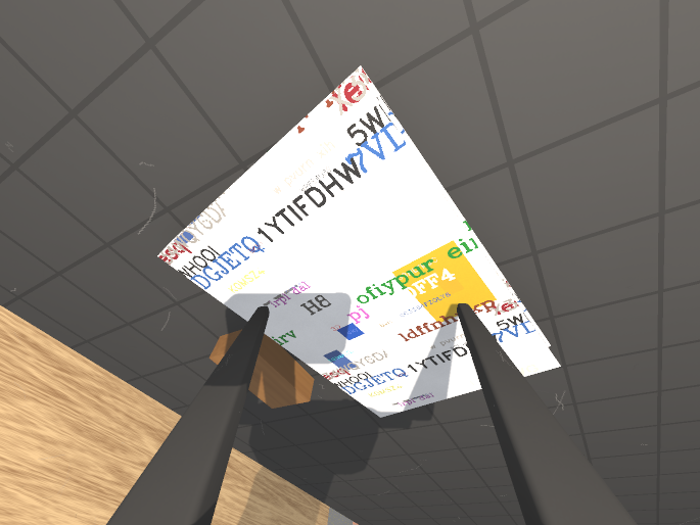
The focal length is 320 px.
Query: At what distance from the camera does the book at 358,259 appear in centimeters? Answer in a sentence.
Result: The range from the camera to the book at 358,259 is 14.2 centimeters.
Query: Is the camera more than 30 centimeters away from the block at 272,373? (yes/no)
Result: no
Query: what is distance of the spot at pixel 57,64 to the camera
(in centimeters) Answer in a sentence.
Result: From the viewpoint of this photo, the spot at pixel 57,64 is 11.8 centimeters away.
Query: What's the distance from my viewpoint to the spot at pixel 526,350 in centimeters? Answer in a sentence.
Result: The depth of the spot at pixel 526,350 is 16.9 centimeters.
Query: What depth does the camera see the spot at pixel 646,101 at in centimeters? Answer in a sentence.
Result: The spot at pixel 646,101 sits 10.6 centimeters from the camera.
Query: The spot at pixel 1,252 or the spot at pixel 48,143, farther from camera? Answer in a sentence.
Result: Looking at the spot at pixel 1,252 and the spot at pixel 48,143, the one further back is the spot at pixel 1,252.
